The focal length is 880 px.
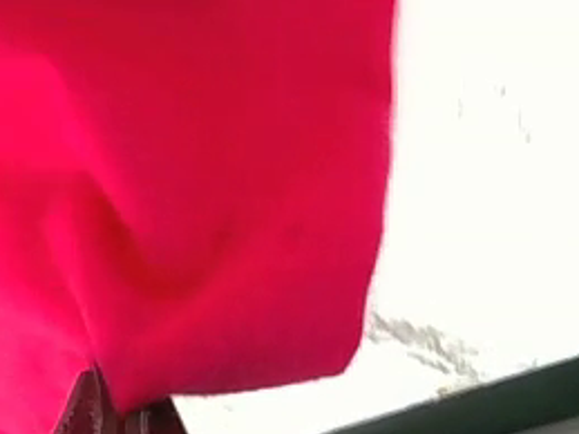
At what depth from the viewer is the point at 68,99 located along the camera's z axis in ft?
0.542

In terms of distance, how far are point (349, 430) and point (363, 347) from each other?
0.030 meters

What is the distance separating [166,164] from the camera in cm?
16.8

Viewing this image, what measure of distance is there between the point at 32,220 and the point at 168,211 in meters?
0.032

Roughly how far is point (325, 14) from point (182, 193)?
0.043 metres

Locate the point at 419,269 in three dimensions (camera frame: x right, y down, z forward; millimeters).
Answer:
(29, 12, 209)

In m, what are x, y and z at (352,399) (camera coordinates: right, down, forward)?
(0.016, 0.047, 0.228)

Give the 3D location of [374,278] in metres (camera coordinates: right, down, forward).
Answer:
(0.019, 0.015, 0.210)

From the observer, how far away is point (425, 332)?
217 millimetres

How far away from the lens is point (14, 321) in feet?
0.627

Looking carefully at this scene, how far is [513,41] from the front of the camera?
18.3 centimetres

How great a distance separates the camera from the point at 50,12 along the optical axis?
0.163m

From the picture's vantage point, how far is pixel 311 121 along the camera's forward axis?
0.586 ft

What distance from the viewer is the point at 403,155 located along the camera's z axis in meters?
0.195

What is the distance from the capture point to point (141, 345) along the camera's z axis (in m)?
0.143
